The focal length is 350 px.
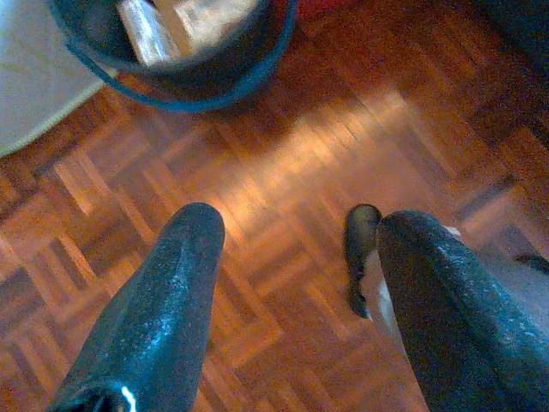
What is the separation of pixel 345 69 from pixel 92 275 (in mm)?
614

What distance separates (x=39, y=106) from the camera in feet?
2.080

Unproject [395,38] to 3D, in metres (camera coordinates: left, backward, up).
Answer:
(-0.227, -0.637, 0.311)

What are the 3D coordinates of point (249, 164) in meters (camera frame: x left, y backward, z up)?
(0.046, -0.646, 0.076)

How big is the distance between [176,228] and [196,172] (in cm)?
59.2

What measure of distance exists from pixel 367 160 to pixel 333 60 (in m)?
0.198

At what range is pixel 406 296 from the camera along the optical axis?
0.284 feet

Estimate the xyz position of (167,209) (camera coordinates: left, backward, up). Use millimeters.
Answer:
(200, -651, -7)

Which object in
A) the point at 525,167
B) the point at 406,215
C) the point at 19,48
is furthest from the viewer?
the point at 525,167

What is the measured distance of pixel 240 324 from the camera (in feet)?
2.061

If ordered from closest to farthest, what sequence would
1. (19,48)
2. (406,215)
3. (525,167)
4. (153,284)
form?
1. (153,284)
2. (406,215)
3. (19,48)
4. (525,167)

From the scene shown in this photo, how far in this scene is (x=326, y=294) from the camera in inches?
24.49

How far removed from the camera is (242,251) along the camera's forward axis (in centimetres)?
63.6

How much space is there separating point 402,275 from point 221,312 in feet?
1.920

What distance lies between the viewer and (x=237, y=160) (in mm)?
649

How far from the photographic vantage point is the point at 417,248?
0.260 ft

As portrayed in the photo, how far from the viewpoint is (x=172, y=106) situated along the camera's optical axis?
44.4 centimetres

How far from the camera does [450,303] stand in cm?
6.4

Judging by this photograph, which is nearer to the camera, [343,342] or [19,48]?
[19,48]

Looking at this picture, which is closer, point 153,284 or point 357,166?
point 153,284

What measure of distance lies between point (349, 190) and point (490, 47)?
368 millimetres

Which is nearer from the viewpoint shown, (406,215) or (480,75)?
(406,215)

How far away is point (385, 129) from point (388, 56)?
0.138 metres
